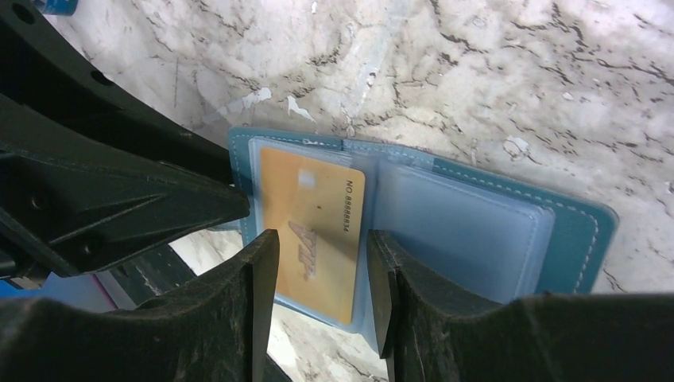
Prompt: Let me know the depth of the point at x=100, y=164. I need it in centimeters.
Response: 12.8 cm.

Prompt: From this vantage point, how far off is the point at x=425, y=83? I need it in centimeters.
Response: 12.9 cm.

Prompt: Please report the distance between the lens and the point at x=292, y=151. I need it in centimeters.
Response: 15.3 cm.

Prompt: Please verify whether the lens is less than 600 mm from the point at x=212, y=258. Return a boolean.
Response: True

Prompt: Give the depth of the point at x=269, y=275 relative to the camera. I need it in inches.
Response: 4.9 in.

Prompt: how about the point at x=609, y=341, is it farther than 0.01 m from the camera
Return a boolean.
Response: True

